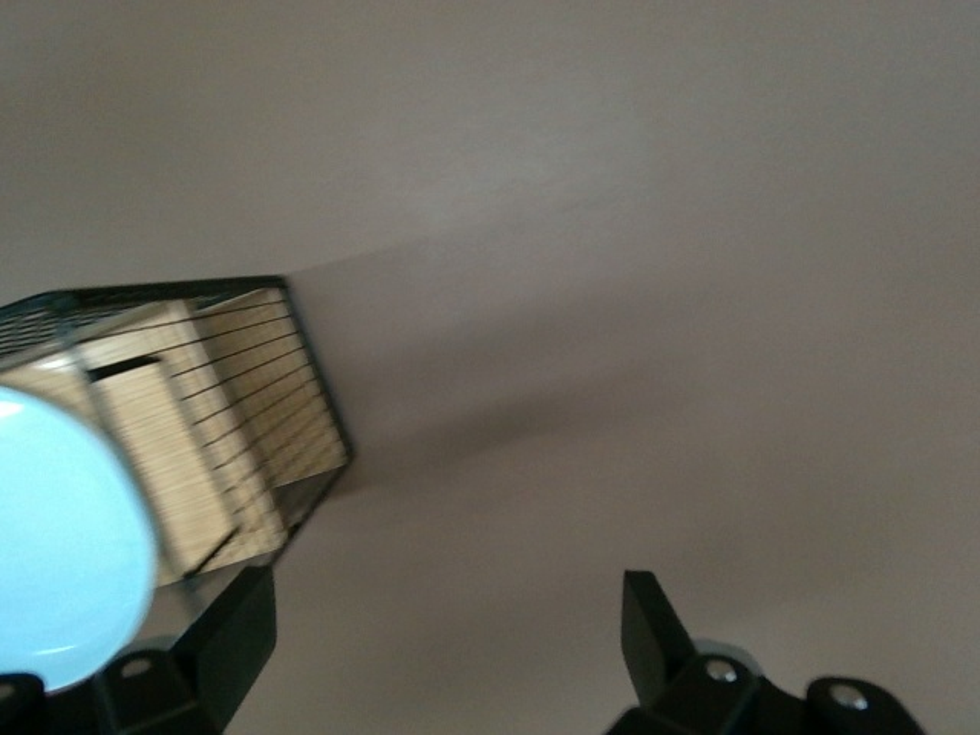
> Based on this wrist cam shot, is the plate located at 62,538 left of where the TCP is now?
Yep
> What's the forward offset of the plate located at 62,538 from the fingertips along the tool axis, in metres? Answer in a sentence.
For the fingertips to be even with the plate located at 62,538, the arm must advance 0.149 metres.
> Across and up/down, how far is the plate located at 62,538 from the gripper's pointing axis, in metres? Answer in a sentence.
The alignment correction needed for the plate located at 62,538 in the gripper's frame is 0.220 metres left and 0.048 metres down.
